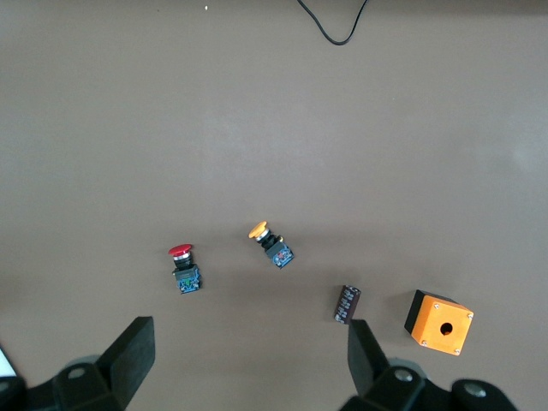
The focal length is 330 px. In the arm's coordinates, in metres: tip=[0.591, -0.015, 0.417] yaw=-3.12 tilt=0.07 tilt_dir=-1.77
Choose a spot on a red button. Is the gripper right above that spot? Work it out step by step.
Red button: at (183, 248)
Spot straight below the gripper: (264, 231)
Gap right in the picture ≈ -0.136 m
Gap up in the picture ≈ -0.027 m
Picture right, in the arm's axes = (cos(yaw), sin(yaw)) = (cos(-3.12), sin(-3.12)) = (-1.000, -0.022)
Picture up, in the arm's axes = (-sin(yaw), cos(yaw)) = (0.022, -1.000)
Move = gap right * picture right + gap up * picture up = -0.136 * (-1.000, -0.022) + (-0.027) * (0.022, -1.000) = (0.135, 0.030) m
Goal = tip + move = (0.591, -0.015) + (0.135, 0.030) = (0.726, 0.015) m
Length of the move = sqrt(0.135^2 + 0.030^2) = 0.138 m
Lined up (within 0.02 m)? 0.138 >= 0.02, so no
